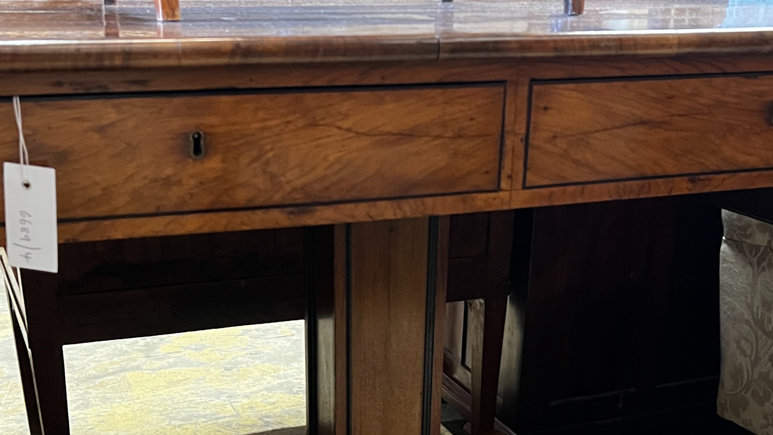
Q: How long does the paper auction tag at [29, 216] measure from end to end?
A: around 2.9 inches
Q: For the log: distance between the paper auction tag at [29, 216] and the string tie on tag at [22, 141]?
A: around 2.0 inches
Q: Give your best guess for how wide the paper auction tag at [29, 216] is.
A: around 1.3 inches
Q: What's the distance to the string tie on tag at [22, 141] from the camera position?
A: around 41.8 inches
